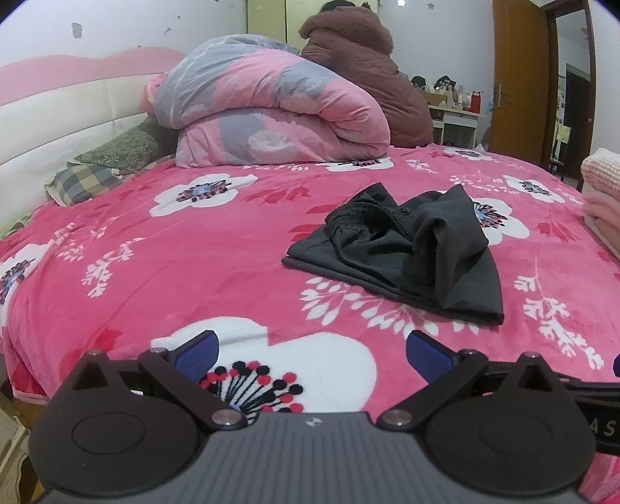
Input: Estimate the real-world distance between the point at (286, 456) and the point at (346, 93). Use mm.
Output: approx. 830 mm
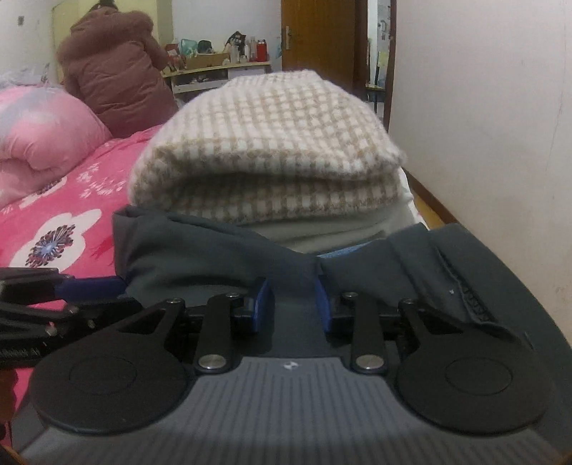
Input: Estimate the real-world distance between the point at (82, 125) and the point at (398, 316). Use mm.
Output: approx. 1132 mm
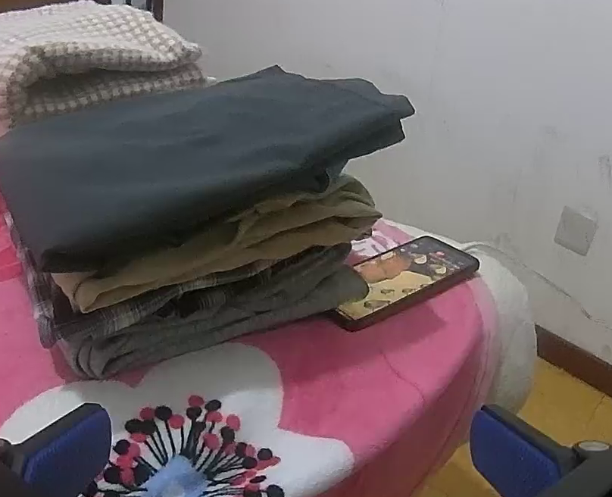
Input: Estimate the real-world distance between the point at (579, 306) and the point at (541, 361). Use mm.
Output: approx. 185 mm
